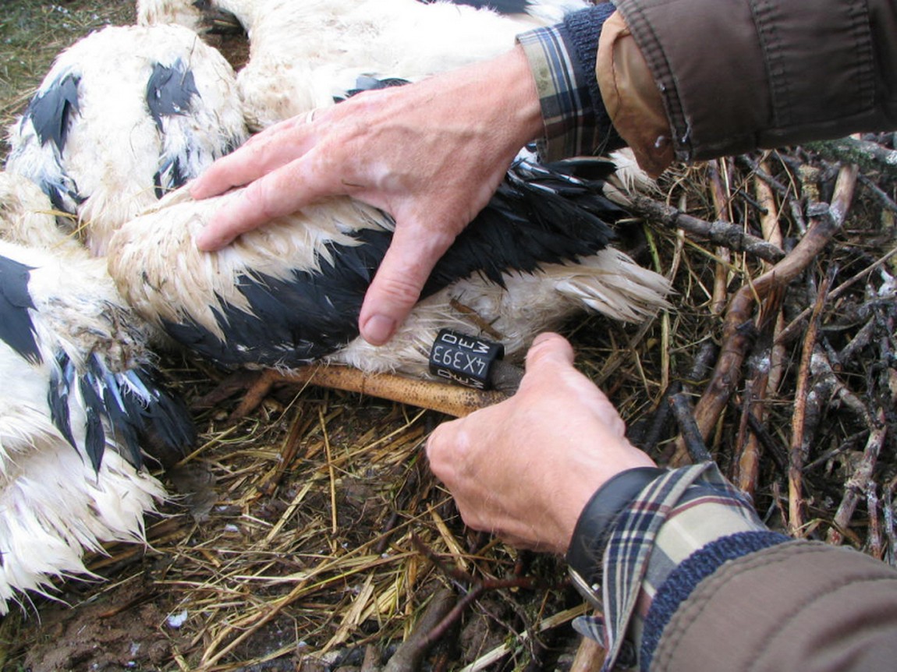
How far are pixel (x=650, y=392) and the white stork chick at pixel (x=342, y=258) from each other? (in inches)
7.4 inches.
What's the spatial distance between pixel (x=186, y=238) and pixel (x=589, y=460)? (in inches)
10.5 inches.
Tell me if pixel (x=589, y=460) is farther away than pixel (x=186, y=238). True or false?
False.
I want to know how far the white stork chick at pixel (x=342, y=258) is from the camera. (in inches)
23.2 inches.
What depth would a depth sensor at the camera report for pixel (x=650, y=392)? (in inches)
24.9 inches.
